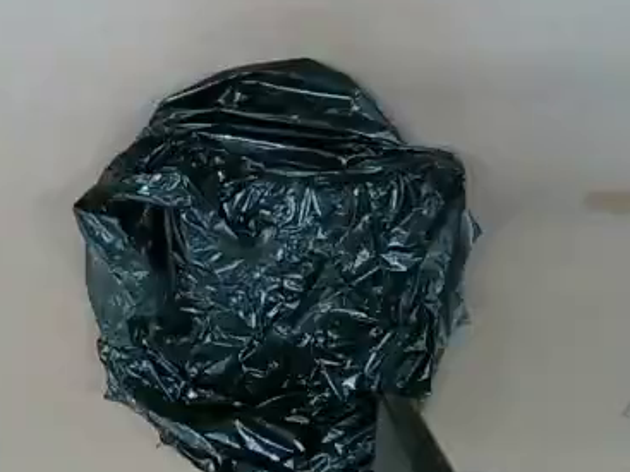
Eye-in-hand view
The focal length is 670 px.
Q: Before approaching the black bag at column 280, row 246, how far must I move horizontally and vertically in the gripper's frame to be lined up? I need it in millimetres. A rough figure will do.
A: 53 to the right and 52 down
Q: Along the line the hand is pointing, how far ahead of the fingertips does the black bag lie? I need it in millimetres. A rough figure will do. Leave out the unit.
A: 429
